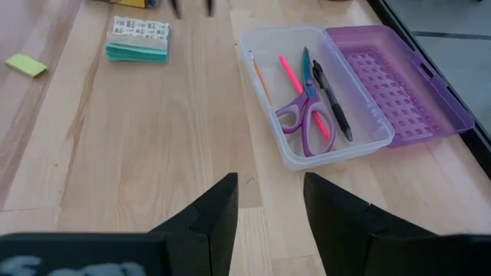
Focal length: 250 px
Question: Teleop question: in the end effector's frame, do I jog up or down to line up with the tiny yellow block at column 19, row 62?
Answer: up

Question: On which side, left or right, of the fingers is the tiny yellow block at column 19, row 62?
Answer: left

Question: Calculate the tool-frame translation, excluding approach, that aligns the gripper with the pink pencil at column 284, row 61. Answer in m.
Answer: 0.043 metres to the right, 0.035 metres up

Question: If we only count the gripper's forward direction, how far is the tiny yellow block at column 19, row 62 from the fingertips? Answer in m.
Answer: 0.215 metres

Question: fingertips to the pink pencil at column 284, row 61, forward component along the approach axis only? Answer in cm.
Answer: 28.4 centimetres

